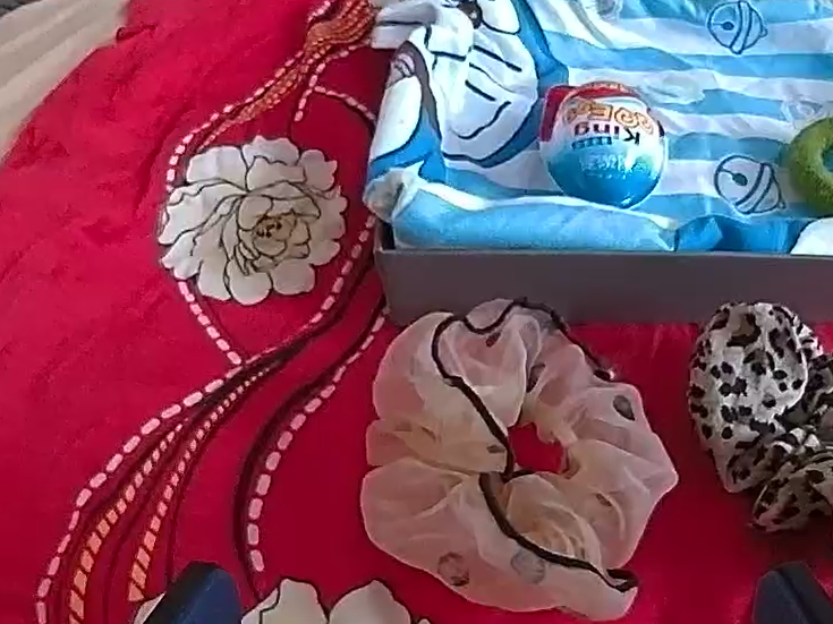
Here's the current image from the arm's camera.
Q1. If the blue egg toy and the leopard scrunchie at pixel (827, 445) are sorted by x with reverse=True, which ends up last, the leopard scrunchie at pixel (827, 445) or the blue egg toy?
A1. the blue egg toy

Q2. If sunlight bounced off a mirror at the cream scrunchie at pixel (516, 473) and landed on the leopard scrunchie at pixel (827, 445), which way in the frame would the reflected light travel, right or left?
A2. right

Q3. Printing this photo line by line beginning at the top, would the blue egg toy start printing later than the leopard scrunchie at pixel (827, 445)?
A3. no

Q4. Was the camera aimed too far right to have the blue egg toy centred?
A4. no

